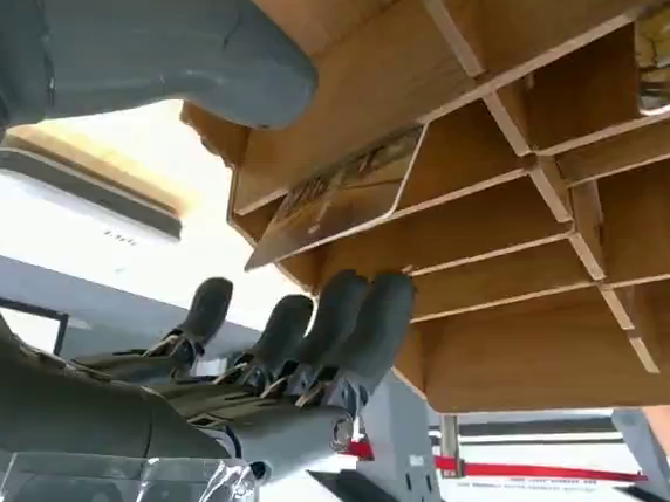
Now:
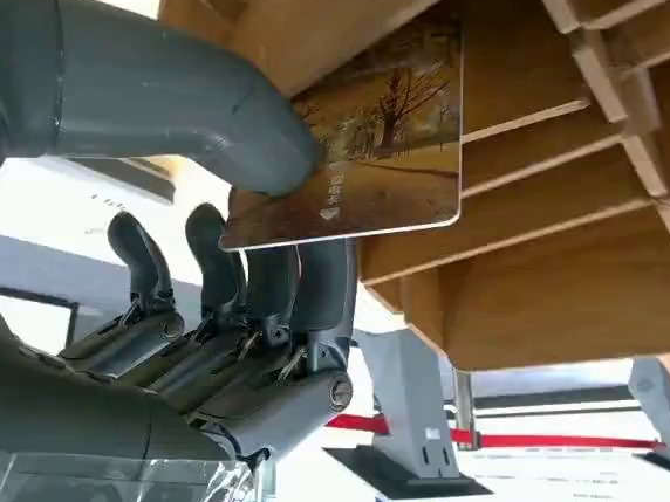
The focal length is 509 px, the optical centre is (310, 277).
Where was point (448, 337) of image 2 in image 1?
[427, 380]
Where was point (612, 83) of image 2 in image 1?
[557, 193]
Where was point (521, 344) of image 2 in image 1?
[491, 391]
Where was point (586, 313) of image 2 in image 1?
[547, 366]
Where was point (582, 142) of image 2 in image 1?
[536, 236]
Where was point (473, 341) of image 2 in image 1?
[449, 385]
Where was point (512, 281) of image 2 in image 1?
[485, 333]
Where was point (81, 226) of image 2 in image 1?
[91, 256]
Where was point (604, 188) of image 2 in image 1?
[556, 272]
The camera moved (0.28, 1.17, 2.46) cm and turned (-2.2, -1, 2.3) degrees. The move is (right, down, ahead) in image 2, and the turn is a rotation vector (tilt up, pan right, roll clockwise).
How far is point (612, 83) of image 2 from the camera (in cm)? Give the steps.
Match in image 1: (557, 193)
Lens distortion: small
Corrected for the turn = (557, 193) rotated by (2.2, 1, -2.3) degrees = (566, 162)
Disparity in y = 162 - 83 = 79 px
Pixels from centre = 162 - 277 = -115 px
Depth = (focal length * move down - pixels from centre * move ahead) / disparity = (509 * 1.17 - (-115) * 2.46) / 79 = (595.53 - (-282.9)) / 79 = 878.43 / 79 = 11.1 cm
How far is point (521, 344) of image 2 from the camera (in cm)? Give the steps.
Match in image 1: (491, 391)
Lens distortion: small
Corrected for the turn = (491, 391) rotated by (2.2, 1, -2.3) degrees = (504, 364)
Disparity in y = 364 - 344 = 20 px
Pixels from centre = 364 - 277 = 87 px
Depth = (focal length * move down - pixels from centre * move ahead) / disparity = (509 * 1.17 - 87 * 2.46) / 20 = (595.53 - 214.02) / 20 = 381.51 / 20 = 19.1 cm
